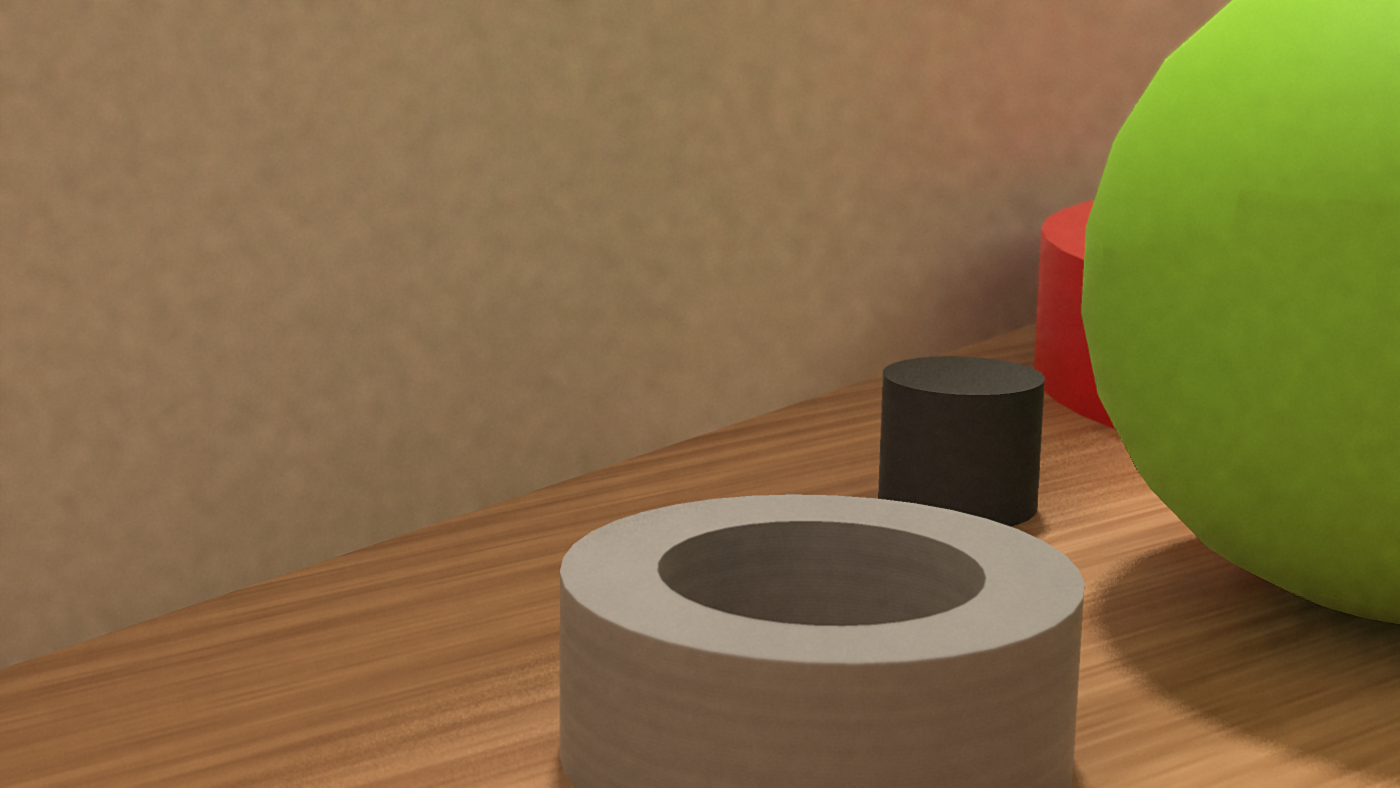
Q1. Are the camera and the cap at pixel [962, 436] separated by more than 50 cm? (Y/N)
A1. N

Q2. Estimate the camera's range to point [836, 35]. I need it in centimetres. Reply in plain English.
A2. 36.3 cm.

Q3. Guess how far point [637, 503] is from the lens. I need it in centimetres. Reply in plain English.
A3. Around 31.8 cm.

Q4. how far away is point [461, 690] from the camera in this shot
I need it in centimetres. Reply in plain English.
A4. I'd estimate 25.1 cm.

Q5. Is point [682, 257] farther from the camera than point [167, 782]? (Y/N)
A5. Y

Q6. What depth does the camera see point [27, 518] at? I need it in centimetres. Reply in plain English.
A6. That's 25.5 cm.

Q7. what is distance of point [682, 605] to the camera
I need it in centimetres. Reply in plain English.
A7. 22.2 cm.

